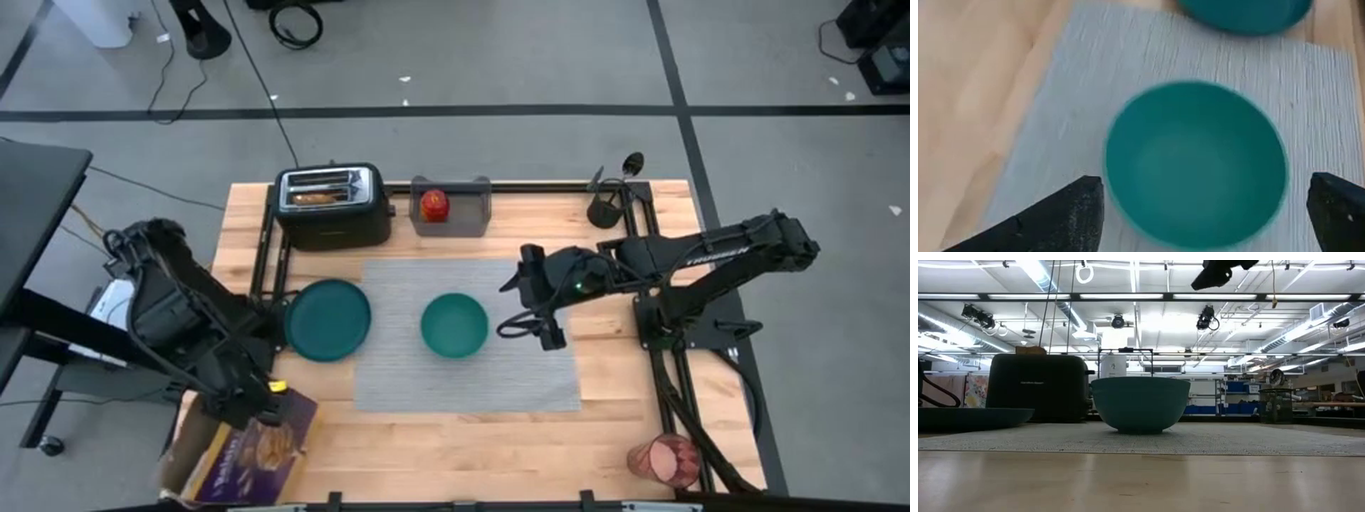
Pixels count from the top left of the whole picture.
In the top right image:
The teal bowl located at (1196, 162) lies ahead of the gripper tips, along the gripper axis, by 22.1 cm.
